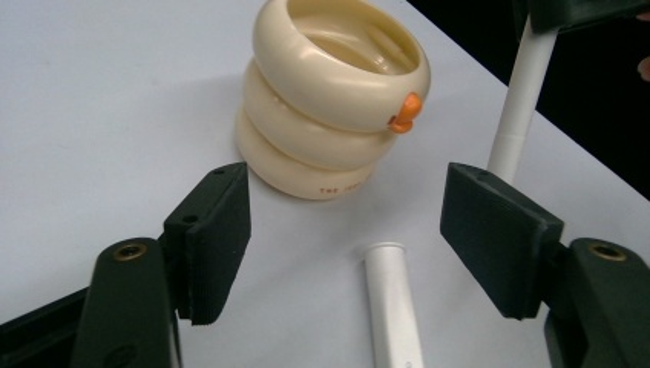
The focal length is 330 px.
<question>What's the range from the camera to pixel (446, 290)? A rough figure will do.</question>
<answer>0.22 m</answer>
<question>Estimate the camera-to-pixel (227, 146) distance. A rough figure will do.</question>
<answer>0.23 m</answer>
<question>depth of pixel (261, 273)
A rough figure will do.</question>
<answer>0.18 m</answer>
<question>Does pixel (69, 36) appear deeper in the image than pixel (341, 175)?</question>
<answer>Yes</answer>
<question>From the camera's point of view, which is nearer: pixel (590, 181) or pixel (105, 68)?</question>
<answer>Pixel (105, 68)</answer>
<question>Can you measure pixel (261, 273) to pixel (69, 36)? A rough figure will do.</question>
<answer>0.22 m</answer>
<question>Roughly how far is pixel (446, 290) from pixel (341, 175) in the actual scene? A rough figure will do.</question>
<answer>0.11 m</answer>
